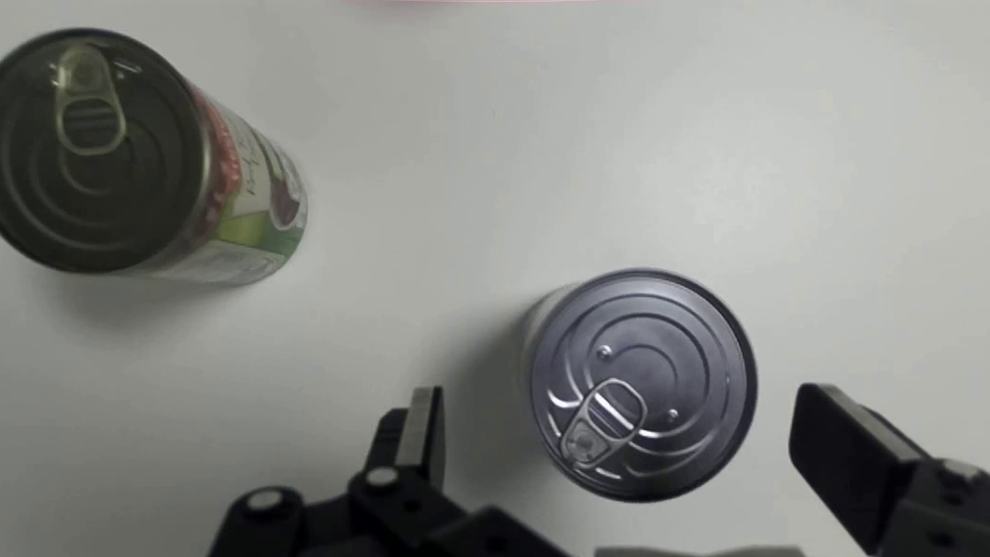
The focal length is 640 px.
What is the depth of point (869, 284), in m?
0.305
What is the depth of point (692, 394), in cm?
17.8
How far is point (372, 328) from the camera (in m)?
0.306
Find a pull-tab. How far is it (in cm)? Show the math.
Pixel: (91, 122)
Edges: (80, 44), (94, 154)
Size in the image = √((94 − 80)² + (154 − 44)²) = 111 px
Actual size ≈ 3.3 cm
Distance from the camera = focal length × actual size / size in the image = 640 × 3.3 / 111 = 19.0 cm
